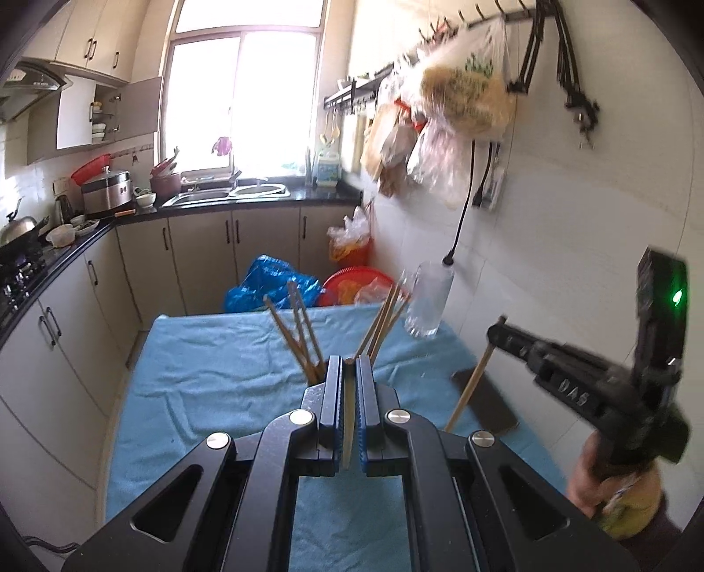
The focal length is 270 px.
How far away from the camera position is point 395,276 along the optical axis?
118.0 centimetres

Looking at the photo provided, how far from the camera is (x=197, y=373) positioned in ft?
1.41

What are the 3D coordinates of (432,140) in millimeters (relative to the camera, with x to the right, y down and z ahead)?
(223, -417, 628)

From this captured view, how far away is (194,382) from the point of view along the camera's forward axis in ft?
1.34

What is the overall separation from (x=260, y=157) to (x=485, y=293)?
1.75 meters

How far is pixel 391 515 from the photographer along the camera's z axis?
26.4cm

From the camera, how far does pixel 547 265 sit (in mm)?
473

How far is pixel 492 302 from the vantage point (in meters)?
0.65

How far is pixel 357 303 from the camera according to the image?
103.5cm

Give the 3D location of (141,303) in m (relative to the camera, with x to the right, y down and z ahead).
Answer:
(-1.319, 0.062, 1.333)

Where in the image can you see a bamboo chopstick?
(347,421)

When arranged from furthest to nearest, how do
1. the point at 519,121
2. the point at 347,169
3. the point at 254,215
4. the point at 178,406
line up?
the point at 347,169, the point at 254,215, the point at 519,121, the point at 178,406

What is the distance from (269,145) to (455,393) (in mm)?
1922

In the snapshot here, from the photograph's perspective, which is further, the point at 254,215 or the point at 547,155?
the point at 254,215

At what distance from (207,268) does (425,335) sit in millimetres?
1276

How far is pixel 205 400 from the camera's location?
38.4 cm

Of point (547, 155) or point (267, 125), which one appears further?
point (267, 125)

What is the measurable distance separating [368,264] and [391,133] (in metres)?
0.73
